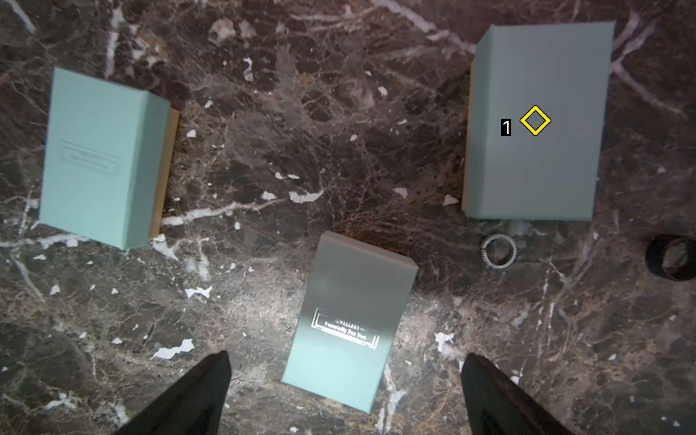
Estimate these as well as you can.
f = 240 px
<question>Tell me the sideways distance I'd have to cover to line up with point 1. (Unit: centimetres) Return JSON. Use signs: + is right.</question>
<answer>{"right_cm": 8.7}</answer>
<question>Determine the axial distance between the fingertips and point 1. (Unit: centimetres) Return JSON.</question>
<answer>{"value_cm": 5.8}</answer>
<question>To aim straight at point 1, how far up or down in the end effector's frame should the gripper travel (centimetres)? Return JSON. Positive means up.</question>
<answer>{"up_cm": 7.7}</answer>
